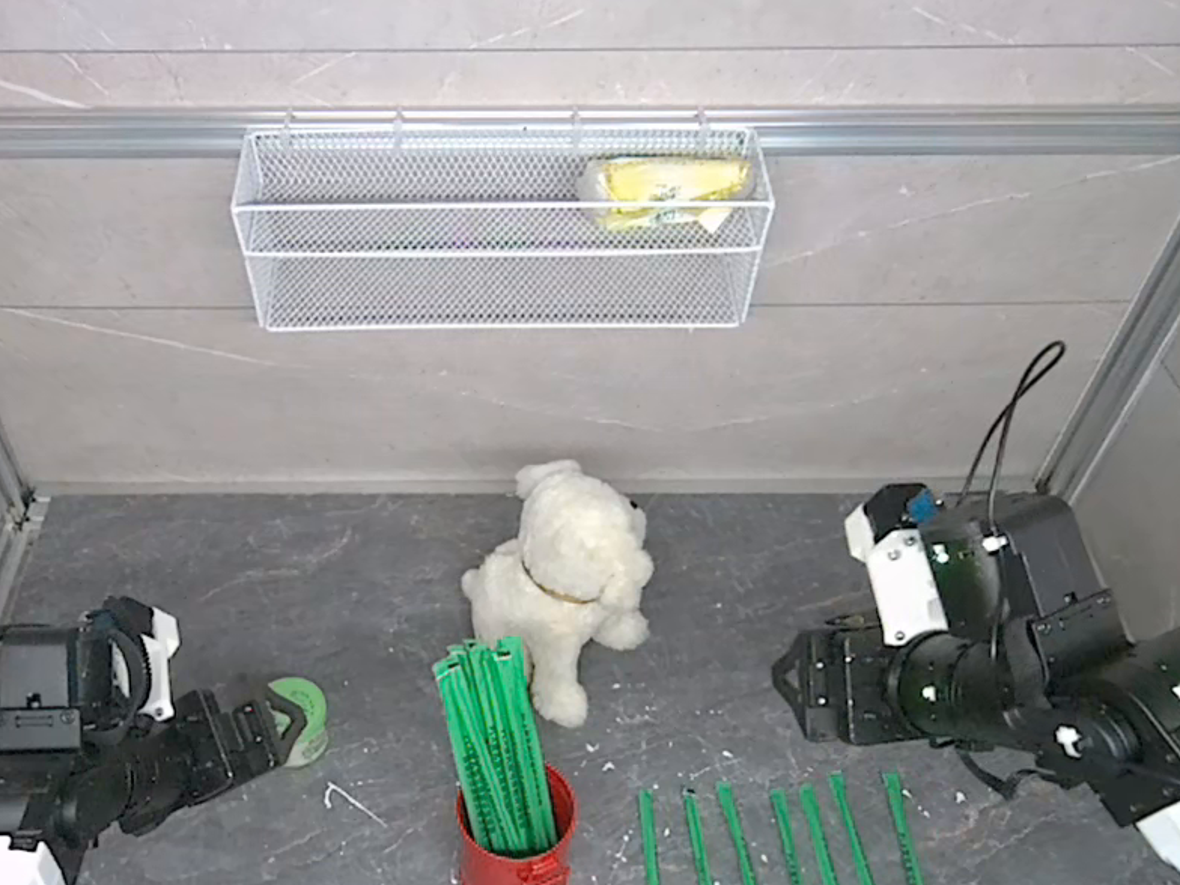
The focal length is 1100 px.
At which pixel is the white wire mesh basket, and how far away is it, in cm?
(650, 226), 90.9 cm
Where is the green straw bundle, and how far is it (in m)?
(488, 684), 0.843 m
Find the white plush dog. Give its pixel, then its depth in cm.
(574, 580), 94.2 cm
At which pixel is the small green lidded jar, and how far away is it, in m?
(303, 693), 1.004 m
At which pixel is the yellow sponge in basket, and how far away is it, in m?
(634, 193), 0.870 m
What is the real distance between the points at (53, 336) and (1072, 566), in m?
0.970
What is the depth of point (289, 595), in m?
1.143
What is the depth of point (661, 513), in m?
1.212
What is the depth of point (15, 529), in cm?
125.8
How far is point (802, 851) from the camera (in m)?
0.951
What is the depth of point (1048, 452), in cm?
124.5
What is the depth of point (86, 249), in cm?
103.8
